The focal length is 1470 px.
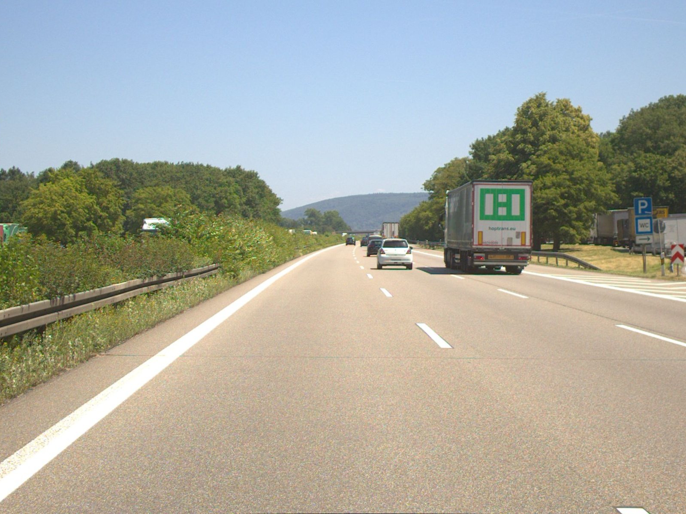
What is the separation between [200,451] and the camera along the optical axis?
10447 millimetres

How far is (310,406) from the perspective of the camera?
13.1 meters

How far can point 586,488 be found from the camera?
9018 millimetres

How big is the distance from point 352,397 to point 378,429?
2301mm

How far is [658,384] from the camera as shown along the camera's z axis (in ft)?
50.3

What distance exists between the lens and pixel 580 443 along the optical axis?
10.9 metres

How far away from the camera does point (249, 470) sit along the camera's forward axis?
9544 mm

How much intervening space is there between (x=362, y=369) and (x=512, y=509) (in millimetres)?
8588

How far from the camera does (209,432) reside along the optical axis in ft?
37.5

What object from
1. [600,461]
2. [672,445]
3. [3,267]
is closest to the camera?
[600,461]

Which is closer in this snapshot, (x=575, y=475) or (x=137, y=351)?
(x=575, y=475)

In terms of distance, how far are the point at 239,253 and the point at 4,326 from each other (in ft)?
105

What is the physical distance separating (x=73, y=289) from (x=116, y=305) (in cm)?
310

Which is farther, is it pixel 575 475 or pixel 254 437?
pixel 254 437

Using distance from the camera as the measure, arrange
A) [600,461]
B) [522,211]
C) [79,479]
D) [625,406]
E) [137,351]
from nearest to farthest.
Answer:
1. [79,479]
2. [600,461]
3. [625,406]
4. [137,351]
5. [522,211]

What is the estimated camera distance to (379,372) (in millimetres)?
16536

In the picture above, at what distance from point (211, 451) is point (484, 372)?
22.2 feet

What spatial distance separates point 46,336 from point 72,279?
4.41ft

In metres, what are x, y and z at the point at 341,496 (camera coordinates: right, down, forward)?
(-0.01, 1.41, 8.71)

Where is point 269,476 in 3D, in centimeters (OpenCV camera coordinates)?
(-46, 138, 928)

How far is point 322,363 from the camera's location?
57.6 ft

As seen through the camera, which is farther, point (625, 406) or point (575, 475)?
point (625, 406)

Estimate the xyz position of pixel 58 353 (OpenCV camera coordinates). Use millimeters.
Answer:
(-3091, 1039, 15978)
